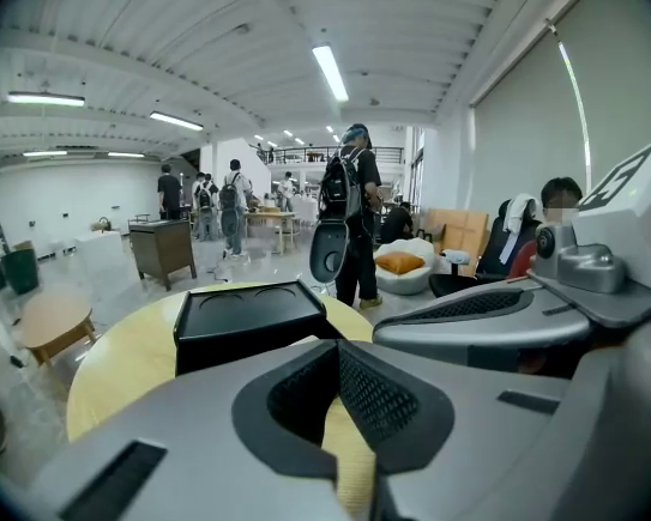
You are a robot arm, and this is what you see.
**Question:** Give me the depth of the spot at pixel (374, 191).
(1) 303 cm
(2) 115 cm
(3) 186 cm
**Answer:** 2

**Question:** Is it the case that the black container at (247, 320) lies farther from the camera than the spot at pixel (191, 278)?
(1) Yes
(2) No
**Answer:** 2

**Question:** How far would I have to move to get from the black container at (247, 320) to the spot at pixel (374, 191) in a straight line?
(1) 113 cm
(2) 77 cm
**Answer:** 1

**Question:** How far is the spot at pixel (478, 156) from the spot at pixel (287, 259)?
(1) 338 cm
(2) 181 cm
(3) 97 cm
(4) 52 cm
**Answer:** 1

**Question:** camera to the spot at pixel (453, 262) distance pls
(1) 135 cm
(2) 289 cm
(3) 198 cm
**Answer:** 1

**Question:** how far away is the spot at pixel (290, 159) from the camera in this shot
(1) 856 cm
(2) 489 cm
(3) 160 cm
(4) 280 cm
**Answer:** 2

